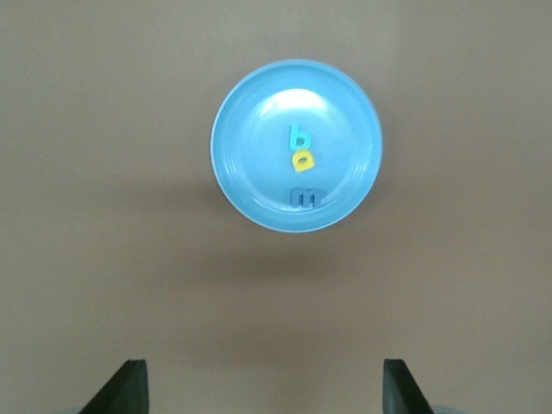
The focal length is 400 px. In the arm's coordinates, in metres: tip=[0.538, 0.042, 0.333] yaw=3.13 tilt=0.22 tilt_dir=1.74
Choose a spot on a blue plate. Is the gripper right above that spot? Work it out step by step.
Blue plate: at (296, 139)
Spot straight below the gripper: (271, 184)
Error right in the image ≈ 0.030 m
Error up in the image ≈ 0.052 m
Image right, in the arm's axes = (cos(yaw), sin(yaw)) = (cos(3.13), sin(3.13)) = (-1.000, 0.012)
Image up, in the arm's axes = (-sin(yaw), cos(yaw)) = (-0.012, -1.000)
Move = error right · image right + error up · image up = 0.030 · (-1.000, 0.012) + 0.052 · (-0.012, -1.000) = (-0.031, -0.052) m
Goal = tip + move = (0.538, 0.042) + (-0.031, -0.052) = (0.507, -0.010) m
Distance to move = √((-0.031)² + (-0.052)²) = 0.061 m
Lined up (within 0.02 m)? 0.061 ≥ 0.02, so no
